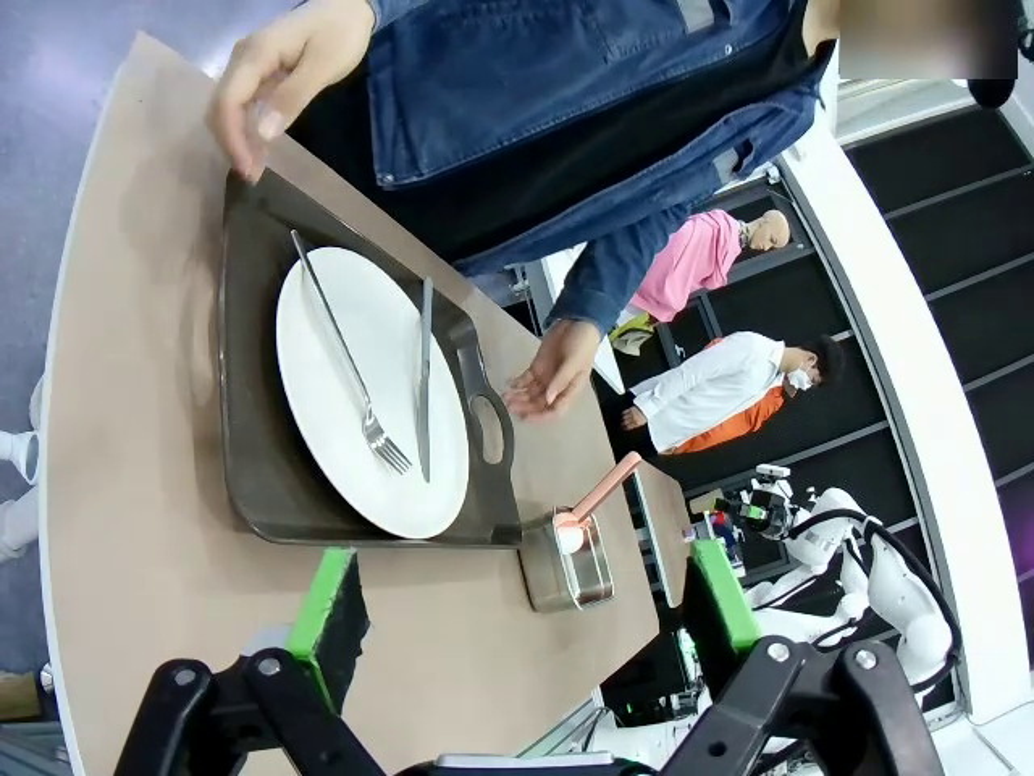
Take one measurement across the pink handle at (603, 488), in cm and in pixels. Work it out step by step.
True span ≈ 11.3 cm
Edge pixels: (571, 520), (638, 455)
Span in the image = √((638 - 571)² + (520 - 455)²) = 93 px
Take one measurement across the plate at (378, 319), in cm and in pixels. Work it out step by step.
True span ≈ 24.8 cm
Edge pixels: (310, 253), (434, 536)
Span in the image = √((434 - 310)² + (536 - 253)²) = 309 px
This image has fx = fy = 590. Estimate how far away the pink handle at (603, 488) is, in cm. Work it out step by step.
Distance from the camera = focal length × true span / span in the image = 590 × 11.3 / 93 = 71.7 cm
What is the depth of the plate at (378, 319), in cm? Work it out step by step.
Distance from the camera = focal length × true span / span in the image = 590 × 24.8 / 309 = 47.4 cm
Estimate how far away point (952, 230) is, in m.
3.45
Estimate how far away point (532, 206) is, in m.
0.67
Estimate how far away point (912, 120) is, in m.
3.54
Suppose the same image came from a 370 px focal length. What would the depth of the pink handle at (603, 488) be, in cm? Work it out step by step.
Distance from the camera = focal length × true span / span in the image = 370 × 11.3 / 93 = 45.0 cm
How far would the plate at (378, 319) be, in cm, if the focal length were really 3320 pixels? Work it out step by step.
Distance from the camera = focal length × true span / span in the image = 3320 × 24.8 / 309 = 266.5 cm
